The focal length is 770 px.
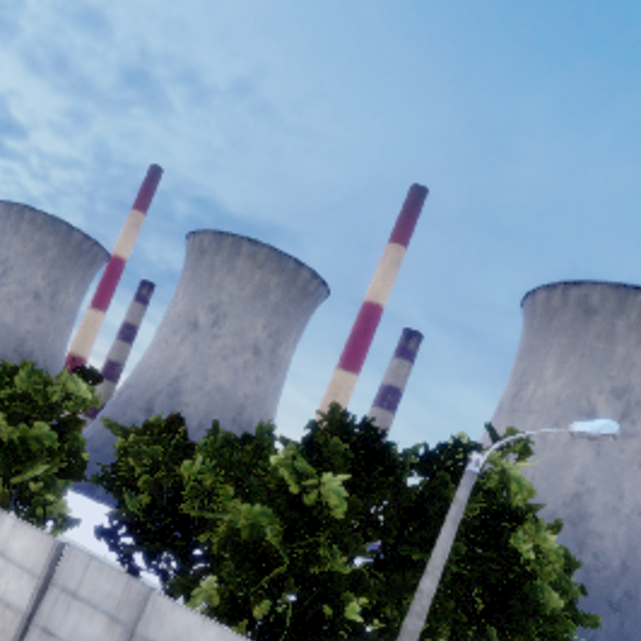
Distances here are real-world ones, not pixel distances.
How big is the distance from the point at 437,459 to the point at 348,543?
5.21 metres

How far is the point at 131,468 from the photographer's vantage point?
2013cm

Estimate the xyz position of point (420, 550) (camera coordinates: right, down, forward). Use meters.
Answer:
(2.30, 5.58, 18.47)

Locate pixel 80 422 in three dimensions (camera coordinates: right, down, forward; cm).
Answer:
(-691, 300, 2120)

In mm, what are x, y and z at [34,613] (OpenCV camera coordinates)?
(-6228, 6457, 15405)

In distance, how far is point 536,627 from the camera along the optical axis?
23.2 metres

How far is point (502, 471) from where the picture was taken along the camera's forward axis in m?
25.2

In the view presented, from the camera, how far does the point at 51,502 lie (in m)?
20.9

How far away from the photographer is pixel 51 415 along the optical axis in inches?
781

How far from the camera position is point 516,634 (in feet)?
76.0

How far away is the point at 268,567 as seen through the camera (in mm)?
16185

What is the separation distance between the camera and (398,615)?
64.4 ft

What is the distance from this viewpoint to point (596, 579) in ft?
261
